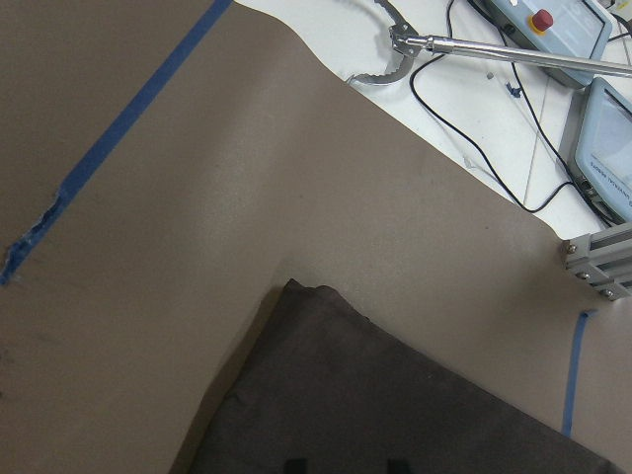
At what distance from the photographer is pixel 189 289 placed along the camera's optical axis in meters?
0.271

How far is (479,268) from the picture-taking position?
379 millimetres

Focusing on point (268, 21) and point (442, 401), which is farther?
point (268, 21)

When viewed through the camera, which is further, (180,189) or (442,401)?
(442,401)

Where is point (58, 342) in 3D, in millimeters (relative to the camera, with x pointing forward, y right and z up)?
(234, -132, -52)

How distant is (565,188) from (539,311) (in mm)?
319

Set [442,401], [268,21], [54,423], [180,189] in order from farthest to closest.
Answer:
[268,21], [442,401], [180,189], [54,423]

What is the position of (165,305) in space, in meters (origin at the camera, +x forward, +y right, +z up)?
(0.262, -0.086, -0.038)

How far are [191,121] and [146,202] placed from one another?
0.066 m

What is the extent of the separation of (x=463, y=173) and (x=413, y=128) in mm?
160

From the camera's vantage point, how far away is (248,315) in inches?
11.12

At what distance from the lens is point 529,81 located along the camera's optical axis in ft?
2.244

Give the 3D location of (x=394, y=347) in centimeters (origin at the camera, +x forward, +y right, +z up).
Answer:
(32.1, 5.4, -7.5)

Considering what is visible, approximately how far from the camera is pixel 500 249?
1.298 feet

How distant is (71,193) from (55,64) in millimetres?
84

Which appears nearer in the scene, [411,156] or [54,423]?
[54,423]

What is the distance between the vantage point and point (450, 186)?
0.393 m

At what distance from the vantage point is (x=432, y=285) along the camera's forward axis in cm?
35.2

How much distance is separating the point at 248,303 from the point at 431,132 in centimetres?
36.8

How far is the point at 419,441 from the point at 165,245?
0.684ft

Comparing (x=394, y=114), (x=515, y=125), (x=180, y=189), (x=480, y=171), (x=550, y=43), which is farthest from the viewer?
(x=550, y=43)

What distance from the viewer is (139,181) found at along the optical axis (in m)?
0.278

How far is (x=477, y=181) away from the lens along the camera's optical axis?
1.341 ft
